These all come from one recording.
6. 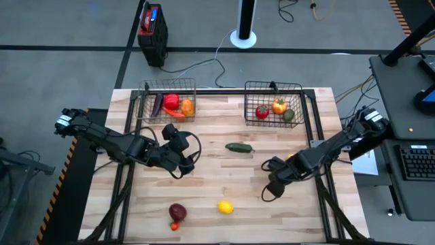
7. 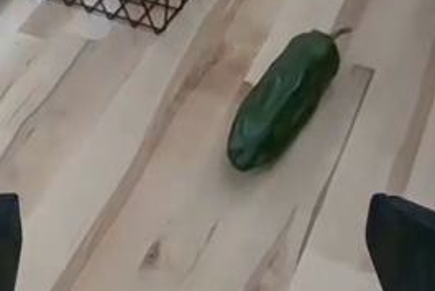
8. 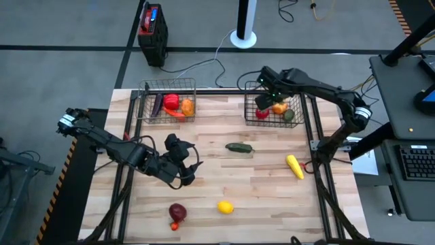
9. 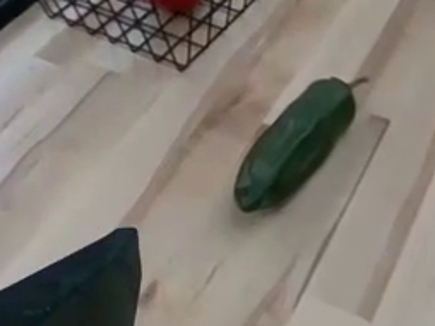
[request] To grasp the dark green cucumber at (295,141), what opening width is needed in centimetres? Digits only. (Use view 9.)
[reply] 4.3
